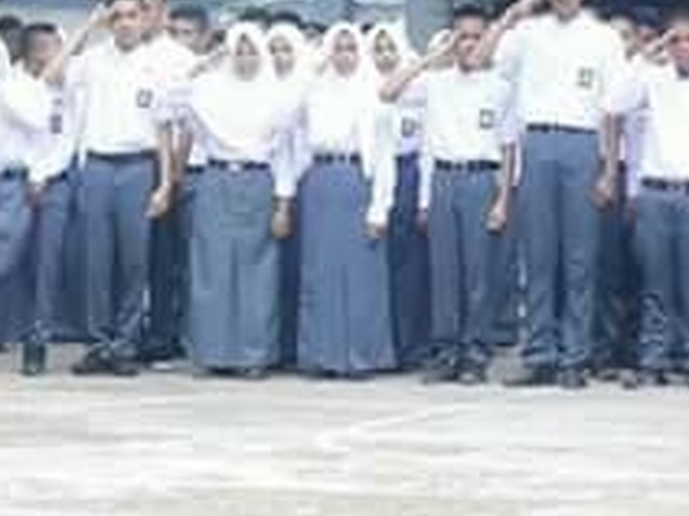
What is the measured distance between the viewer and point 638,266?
2216cm

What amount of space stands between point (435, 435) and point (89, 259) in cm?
409

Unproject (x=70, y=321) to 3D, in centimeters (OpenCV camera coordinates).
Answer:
(-145, 34, 2324)

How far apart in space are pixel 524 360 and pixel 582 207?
907mm

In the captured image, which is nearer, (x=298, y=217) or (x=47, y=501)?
(x=47, y=501)

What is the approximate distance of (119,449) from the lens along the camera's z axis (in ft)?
60.7

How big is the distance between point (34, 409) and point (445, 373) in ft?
8.85

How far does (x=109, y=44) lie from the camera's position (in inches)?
886

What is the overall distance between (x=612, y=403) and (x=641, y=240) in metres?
1.26

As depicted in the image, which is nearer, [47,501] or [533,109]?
[47,501]

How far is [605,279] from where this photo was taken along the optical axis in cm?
2236

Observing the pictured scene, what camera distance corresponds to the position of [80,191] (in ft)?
75.1

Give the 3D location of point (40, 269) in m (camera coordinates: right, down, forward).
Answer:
(-1.58, 0.06, 22.85)

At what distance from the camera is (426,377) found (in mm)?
22506

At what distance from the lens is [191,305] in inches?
899

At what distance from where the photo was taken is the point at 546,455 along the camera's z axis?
1822cm

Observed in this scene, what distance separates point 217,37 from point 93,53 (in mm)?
894

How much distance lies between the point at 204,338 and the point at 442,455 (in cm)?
455

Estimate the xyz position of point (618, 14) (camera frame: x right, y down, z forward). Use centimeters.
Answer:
(154, -137, 2483)

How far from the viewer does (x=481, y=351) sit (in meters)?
22.3
